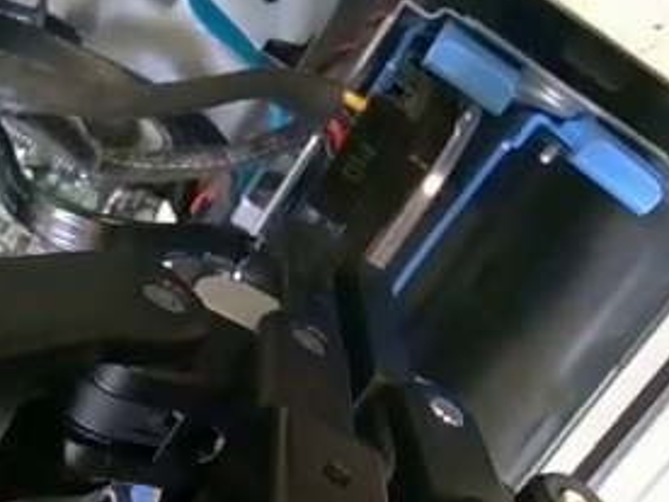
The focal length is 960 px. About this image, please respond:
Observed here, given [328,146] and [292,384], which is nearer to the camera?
[292,384]

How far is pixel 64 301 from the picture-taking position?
102mm

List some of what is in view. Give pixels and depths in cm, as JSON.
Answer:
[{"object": "small dark connector", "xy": [350, 163], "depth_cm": 17.4}]

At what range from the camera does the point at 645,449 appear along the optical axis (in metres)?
0.344

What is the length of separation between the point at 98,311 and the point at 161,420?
1.5 centimetres

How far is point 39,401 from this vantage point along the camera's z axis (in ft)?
0.338

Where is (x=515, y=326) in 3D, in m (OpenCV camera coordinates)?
(0.048, 0.020, 0.257)

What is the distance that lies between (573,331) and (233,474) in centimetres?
13.0

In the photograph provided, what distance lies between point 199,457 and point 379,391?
0.030m

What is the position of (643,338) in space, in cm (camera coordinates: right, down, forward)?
(5.5, 1.6, 17.2)

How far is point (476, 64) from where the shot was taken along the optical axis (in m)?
0.168

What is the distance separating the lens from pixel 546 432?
0.609 feet

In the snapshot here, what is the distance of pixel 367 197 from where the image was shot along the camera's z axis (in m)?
0.180

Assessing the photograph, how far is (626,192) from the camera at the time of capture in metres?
0.168

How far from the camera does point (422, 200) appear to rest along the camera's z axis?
186 mm

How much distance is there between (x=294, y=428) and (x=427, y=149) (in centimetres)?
9.1
